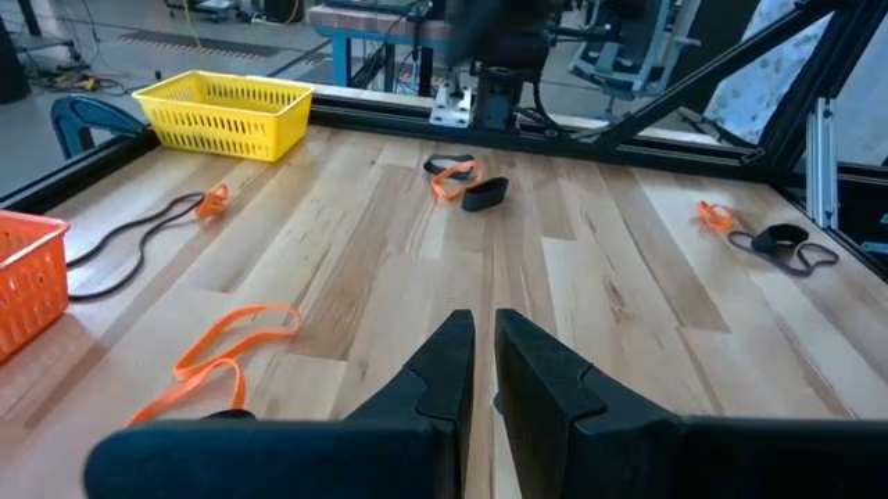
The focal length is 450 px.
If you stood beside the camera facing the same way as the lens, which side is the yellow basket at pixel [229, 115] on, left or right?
Left
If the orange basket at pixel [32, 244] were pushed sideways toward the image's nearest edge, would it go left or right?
Left
